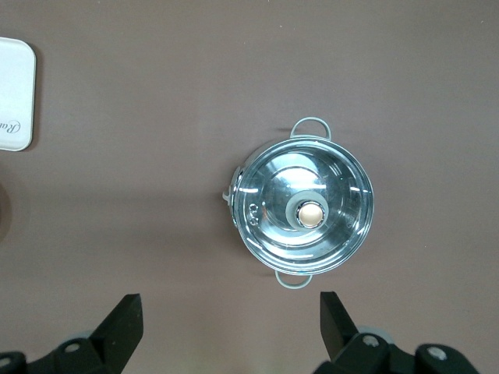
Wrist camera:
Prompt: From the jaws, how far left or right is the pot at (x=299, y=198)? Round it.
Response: 9 cm right, approximately.

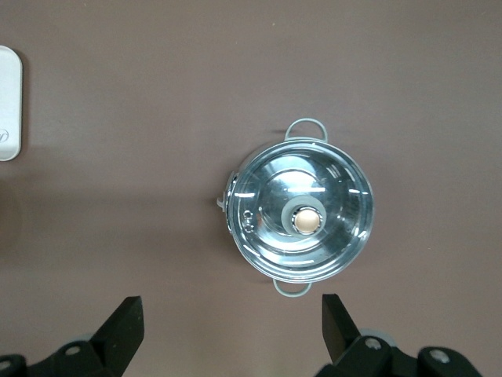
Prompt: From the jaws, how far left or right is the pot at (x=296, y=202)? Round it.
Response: 8 cm right, approximately.

